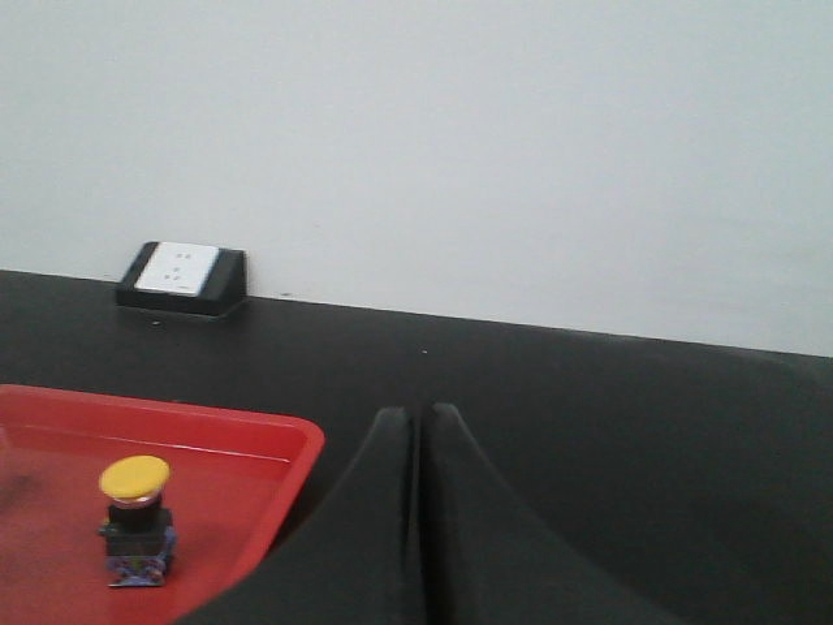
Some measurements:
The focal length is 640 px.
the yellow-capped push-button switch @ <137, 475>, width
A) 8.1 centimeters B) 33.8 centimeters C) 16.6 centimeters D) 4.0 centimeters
D
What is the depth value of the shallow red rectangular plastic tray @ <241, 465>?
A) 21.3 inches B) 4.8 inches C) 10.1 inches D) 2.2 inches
A
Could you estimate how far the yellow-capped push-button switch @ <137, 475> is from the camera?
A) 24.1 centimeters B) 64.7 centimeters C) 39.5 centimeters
C
